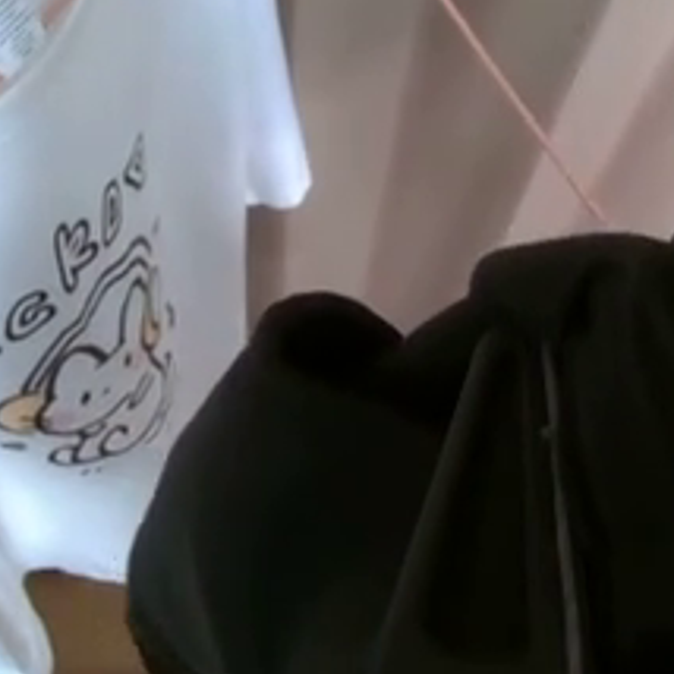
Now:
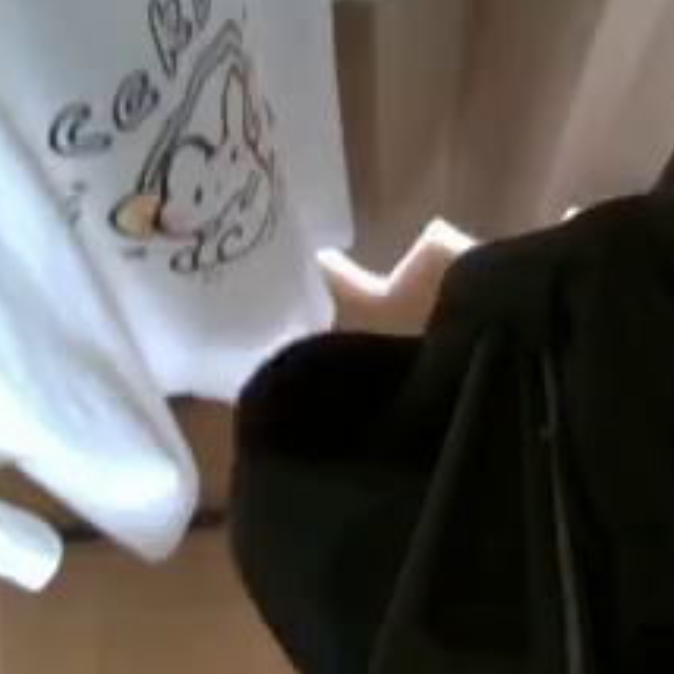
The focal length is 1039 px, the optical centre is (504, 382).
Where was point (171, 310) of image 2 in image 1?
[44, 495]
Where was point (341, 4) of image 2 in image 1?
[256, 210]
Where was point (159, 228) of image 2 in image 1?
[40, 426]
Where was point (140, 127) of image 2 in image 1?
[32, 337]
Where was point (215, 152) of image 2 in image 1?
[108, 359]
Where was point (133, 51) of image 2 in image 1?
[34, 274]
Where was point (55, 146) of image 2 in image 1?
out of view
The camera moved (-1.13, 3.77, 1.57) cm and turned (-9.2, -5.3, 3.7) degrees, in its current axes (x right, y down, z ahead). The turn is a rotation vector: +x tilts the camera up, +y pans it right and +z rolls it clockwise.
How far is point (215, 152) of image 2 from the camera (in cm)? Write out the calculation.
Same point in image 1: (108, 359)
Lens distortion: small
With the camera's turn undone = (108, 359) rotated by (9.2, 5.3, -3.7) degrees = (204, 216)
Shift in y = 216 − 152 = 64 px
Pixels from centre = 216 − 382 = -166 px
Depth = (focal length × move down − pixels from centre × move ahead) ÷ shift = (1039 × 3.77 − (-166) × 1.57) ÷ 64 = (3917.03 − (-260.62)) ÷ 64 = 4177.65 ÷ 64 = 65.3 cm
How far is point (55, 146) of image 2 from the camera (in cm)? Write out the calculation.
Same point in image 1: out of view, so can't triangulate
Depth ≈ 52.9 cm
